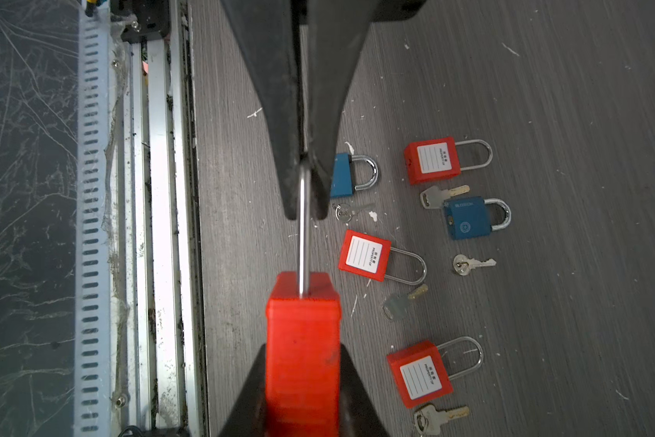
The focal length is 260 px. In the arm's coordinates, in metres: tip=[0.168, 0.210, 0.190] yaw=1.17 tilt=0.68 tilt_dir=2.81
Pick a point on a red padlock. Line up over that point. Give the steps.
Red padlock: pixel (433, 162)
Spot straight below the gripper: (299, 355)
Gap right in the picture ~ 0.130 m
Gap up in the picture ~ 0.124 m
Picture right, in the arm's axes = (cos(yaw), sin(yaw)) = (cos(1.17), sin(1.17)) = (0.390, 0.921)
Picture up, in the arm's axes = (-sin(yaw), cos(yaw)) = (-0.921, 0.390)
Move = gap right * picture right + gap up * picture up = 0.130 * (0.390, 0.921) + 0.124 * (-0.921, 0.390) = (-0.064, 0.168) m
Target = tip + move = (0.168, 0.210) + (-0.064, 0.168) = (0.104, 0.378) m
Length of the move = sqrt((-0.064)**2 + 0.168**2) = 0.180 m
Lined up already (within 0.02 m)? 0.180 >= 0.02, so no
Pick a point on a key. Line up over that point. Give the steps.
Key: pixel (464, 264)
Spot straight below the gripper: (299, 355)
Gap right in the picture ~ 0.159 m
Gap up in the picture ~ 0.029 m
Picture right, in the arm's axes = (cos(yaw), sin(yaw)) = (cos(1.17), sin(1.17)) = (0.390, 0.921)
Picture up, in the arm's axes = (-sin(yaw), cos(yaw)) = (-0.921, 0.390)
Move = gap right * picture right + gap up * picture up = 0.159 * (0.390, 0.921) + 0.029 * (-0.921, 0.390) = (0.035, 0.158) m
Target = tip + move = (0.168, 0.210) + (0.035, 0.158) = (0.203, 0.368) m
Length of the move = sqrt(0.035**2 + 0.158**2) = 0.162 m
Lined up already (within 0.02 m)? 0.162 >= 0.02, so no
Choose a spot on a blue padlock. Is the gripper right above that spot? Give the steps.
Blue padlock: pixel (466, 213)
Spot straight below the gripper: (299, 355)
Gap right in the picture ~ 0.161 m
Gap up in the picture ~ 0.076 m
Picture right, in the arm's axes = (cos(yaw), sin(yaw)) = (cos(1.17), sin(1.17)) = (0.390, 0.921)
Picture up, in the arm's axes = (-sin(yaw), cos(yaw)) = (-0.921, 0.390)
Move = gap right * picture right + gap up * picture up = 0.161 * (0.390, 0.921) + 0.076 * (-0.921, 0.390) = (-0.007, 0.178) m
Target = tip + move = (0.168, 0.210) + (-0.007, 0.178) = (0.161, 0.388) m
Length of the move = sqrt((-0.007)**2 + 0.178**2) = 0.178 m
Lined up (within 0.02 m)? 0.178 >= 0.02, so no
